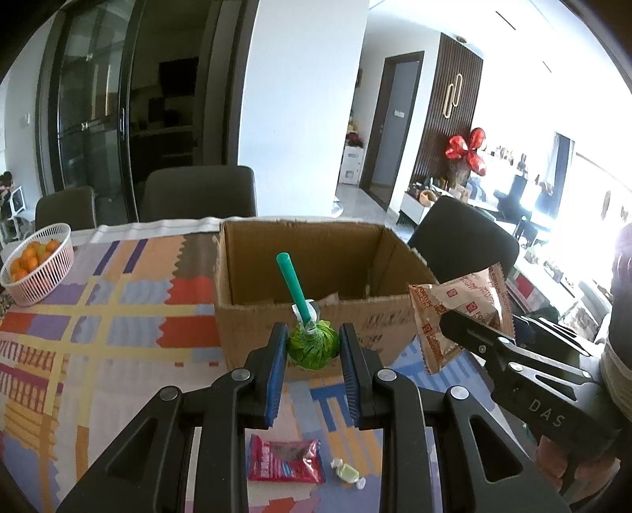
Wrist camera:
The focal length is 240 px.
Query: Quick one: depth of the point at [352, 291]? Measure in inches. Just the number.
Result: 16.1
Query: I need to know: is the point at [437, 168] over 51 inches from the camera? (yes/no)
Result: yes
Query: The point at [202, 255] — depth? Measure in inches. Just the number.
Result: 18.6
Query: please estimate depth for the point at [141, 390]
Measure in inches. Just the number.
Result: 8.9
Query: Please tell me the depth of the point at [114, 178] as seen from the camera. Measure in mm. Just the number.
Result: 1112
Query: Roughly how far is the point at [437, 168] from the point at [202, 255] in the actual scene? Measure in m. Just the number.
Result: 2.636
